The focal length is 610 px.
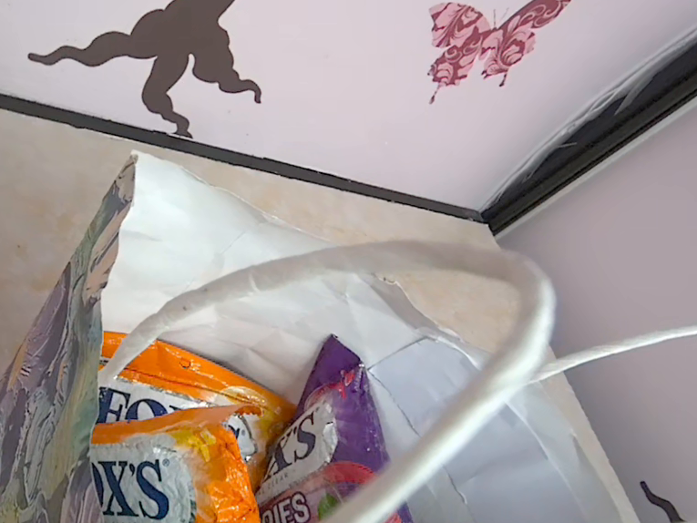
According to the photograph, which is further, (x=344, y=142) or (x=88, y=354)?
(x=344, y=142)

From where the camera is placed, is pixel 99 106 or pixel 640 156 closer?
pixel 99 106

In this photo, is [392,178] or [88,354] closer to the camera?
[88,354]

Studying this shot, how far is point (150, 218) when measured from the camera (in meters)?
0.20

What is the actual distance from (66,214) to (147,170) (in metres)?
0.33

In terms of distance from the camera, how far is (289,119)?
711 millimetres

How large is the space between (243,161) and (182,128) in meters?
0.09

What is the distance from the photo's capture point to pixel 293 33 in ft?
2.03

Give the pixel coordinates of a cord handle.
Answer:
[460,423]

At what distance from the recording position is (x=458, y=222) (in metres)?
0.93

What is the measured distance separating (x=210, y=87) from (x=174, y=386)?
1.361 ft

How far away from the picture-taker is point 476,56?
2.495 ft

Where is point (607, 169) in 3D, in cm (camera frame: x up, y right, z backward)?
(11.5, 32.4, -94.7)

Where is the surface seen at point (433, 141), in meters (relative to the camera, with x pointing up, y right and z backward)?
(0.147, 0.098, -0.860)

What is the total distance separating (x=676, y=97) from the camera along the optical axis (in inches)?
35.12

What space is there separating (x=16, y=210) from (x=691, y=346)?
2.582 feet

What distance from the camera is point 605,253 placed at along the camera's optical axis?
93.9 cm

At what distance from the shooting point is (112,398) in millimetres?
268
